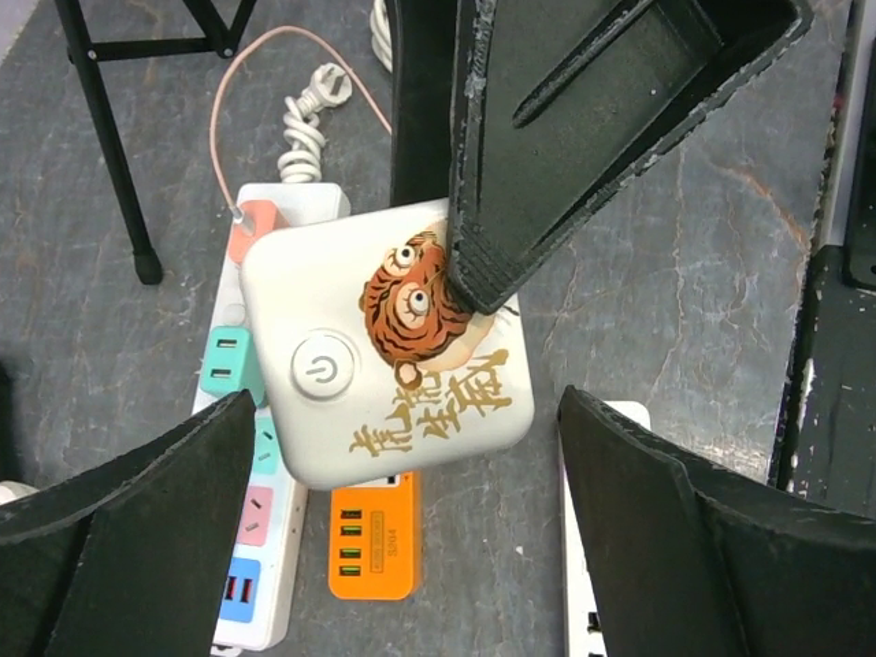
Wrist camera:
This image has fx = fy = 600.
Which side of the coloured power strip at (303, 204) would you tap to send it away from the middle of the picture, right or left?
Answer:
right
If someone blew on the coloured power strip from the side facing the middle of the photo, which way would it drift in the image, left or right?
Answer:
left
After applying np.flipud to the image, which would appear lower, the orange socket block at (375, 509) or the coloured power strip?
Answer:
the coloured power strip
